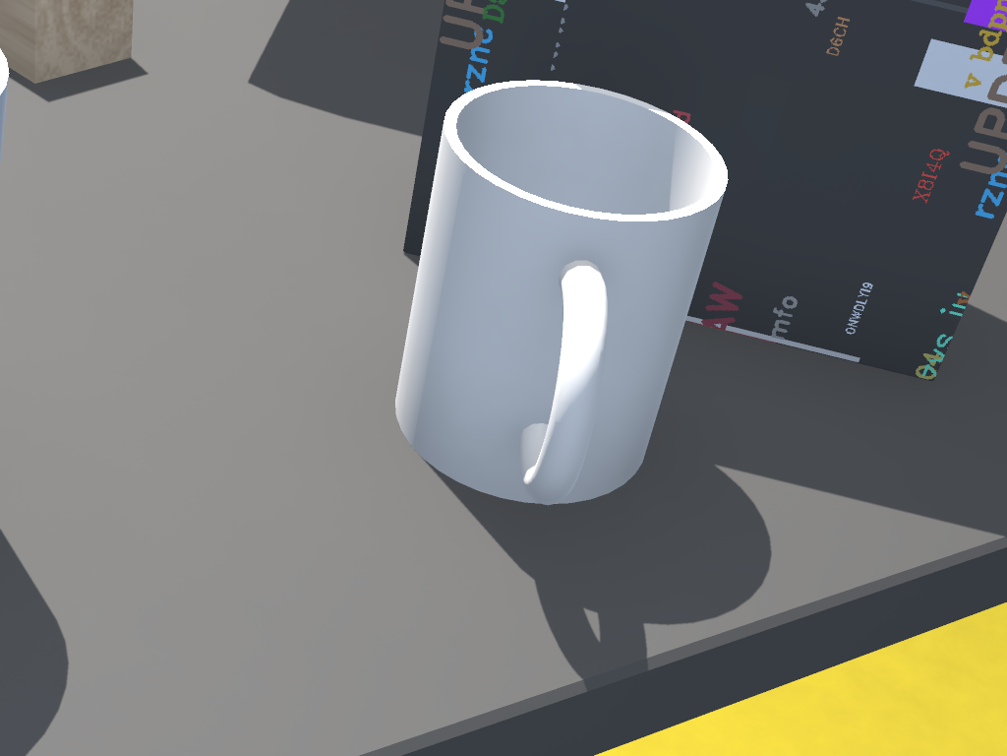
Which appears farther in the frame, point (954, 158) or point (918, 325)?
point (918, 325)

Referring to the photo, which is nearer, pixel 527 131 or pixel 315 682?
pixel 315 682

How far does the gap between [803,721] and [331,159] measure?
1156mm

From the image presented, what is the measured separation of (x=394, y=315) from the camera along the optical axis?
0.439 m

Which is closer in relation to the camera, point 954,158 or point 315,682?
point 315,682

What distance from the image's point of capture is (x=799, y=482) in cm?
40.9

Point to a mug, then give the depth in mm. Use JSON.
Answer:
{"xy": [541, 261], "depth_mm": 341}

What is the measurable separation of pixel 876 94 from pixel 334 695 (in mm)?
224

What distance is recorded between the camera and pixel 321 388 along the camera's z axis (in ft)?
1.326

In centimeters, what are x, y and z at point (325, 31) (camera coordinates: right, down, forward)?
(-7.1, -13.7, 59.2)

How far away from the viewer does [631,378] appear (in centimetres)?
36.6

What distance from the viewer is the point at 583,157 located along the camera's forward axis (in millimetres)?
398

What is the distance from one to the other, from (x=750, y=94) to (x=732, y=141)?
15mm

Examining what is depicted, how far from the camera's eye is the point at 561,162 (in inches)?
15.72

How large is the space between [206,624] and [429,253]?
0.105 m

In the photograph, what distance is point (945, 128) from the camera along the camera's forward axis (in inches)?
16.40

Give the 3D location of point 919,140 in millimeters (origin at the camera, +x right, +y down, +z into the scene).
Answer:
(117, -67, 420)

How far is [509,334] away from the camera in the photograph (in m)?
0.354
